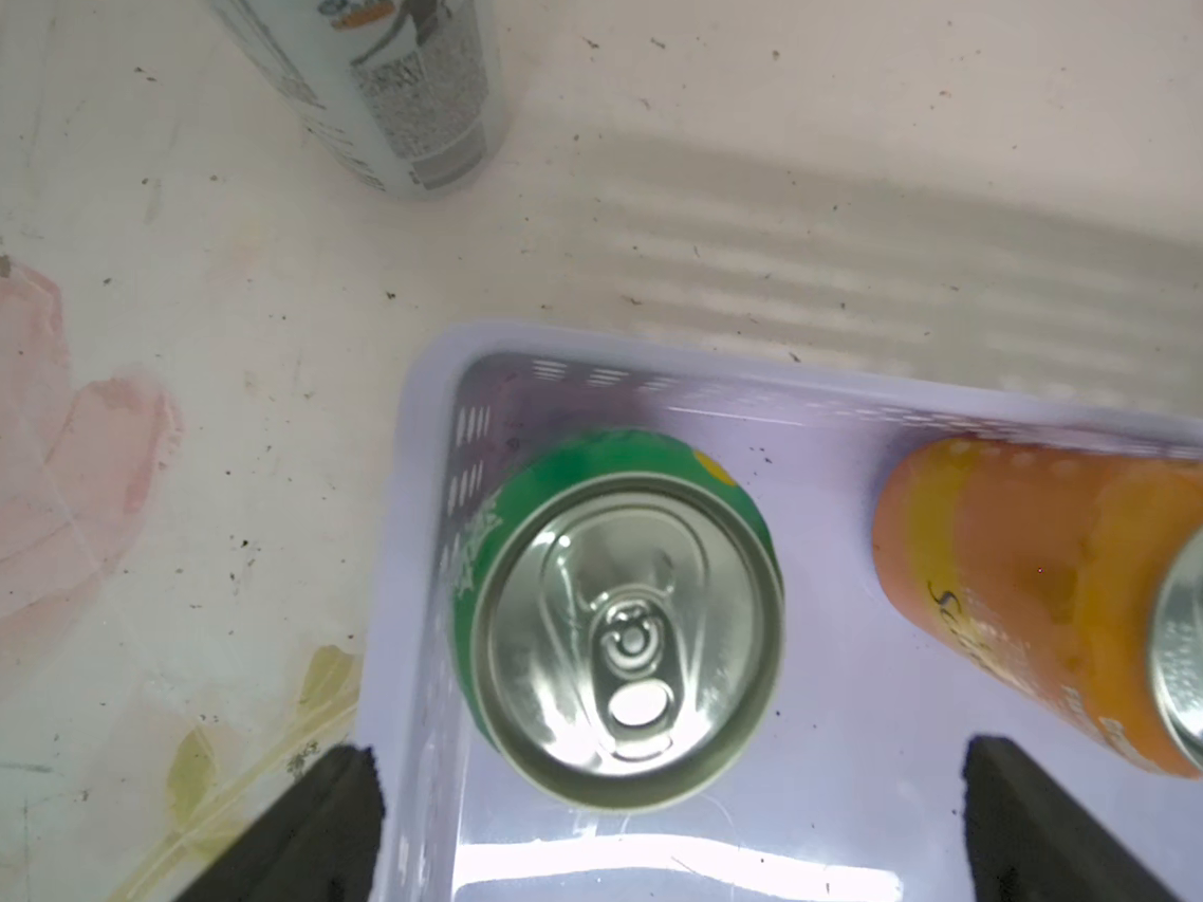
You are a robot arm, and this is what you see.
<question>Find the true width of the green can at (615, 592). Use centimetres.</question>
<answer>about 5.8 centimetres</answer>
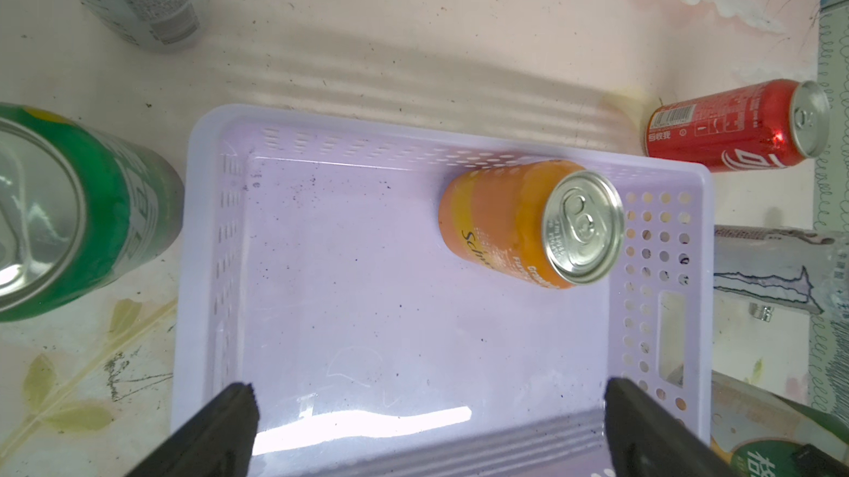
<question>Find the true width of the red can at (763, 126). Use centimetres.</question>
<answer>about 6.1 centimetres</answer>
